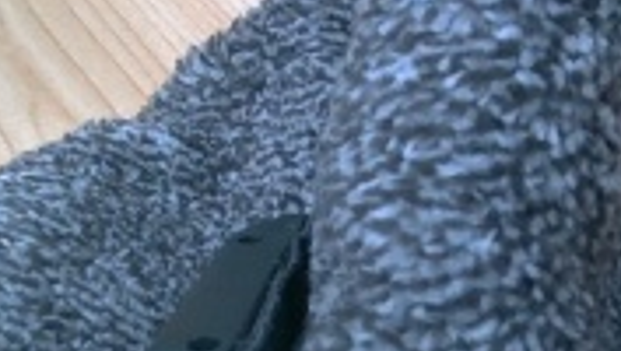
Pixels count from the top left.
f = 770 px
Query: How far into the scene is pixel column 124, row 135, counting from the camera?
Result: It's 4.9 in away.
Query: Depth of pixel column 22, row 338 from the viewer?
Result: It's roughly 3.7 in from the lens.
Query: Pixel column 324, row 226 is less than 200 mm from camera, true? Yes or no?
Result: yes
